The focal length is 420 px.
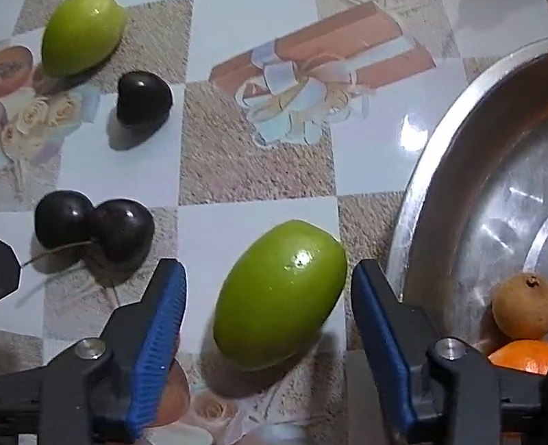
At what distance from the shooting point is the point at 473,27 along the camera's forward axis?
0.176 meters

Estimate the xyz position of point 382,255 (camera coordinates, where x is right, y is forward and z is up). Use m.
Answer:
(0.042, 0.160, -0.013)

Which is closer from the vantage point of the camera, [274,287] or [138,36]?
[274,287]

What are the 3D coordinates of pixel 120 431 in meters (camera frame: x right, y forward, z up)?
(-0.028, 0.068, -0.040)

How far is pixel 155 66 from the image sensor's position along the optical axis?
0.198 metres

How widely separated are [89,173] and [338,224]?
0.119 metres

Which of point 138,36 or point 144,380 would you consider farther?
point 138,36

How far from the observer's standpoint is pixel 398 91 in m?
0.175

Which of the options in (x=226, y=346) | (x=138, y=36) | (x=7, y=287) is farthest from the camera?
(x=138, y=36)

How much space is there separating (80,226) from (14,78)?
130 millimetres

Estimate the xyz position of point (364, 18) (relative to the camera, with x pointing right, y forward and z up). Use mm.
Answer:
(46, 187, 100)

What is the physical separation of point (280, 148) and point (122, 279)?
0.291ft

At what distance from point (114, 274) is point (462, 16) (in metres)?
0.208

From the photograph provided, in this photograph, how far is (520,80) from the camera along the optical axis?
139mm

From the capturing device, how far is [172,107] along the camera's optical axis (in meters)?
0.189

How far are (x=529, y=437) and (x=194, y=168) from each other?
0.159 metres

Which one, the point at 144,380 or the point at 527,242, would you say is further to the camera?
the point at 527,242

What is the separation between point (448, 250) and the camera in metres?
0.149

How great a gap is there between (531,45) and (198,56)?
6.16 inches

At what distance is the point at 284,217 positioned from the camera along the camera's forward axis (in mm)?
170

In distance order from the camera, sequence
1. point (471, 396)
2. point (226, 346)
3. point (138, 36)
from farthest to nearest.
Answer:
point (138, 36), point (226, 346), point (471, 396)

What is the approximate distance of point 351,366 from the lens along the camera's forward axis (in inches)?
5.98

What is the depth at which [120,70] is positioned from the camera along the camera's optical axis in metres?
0.201
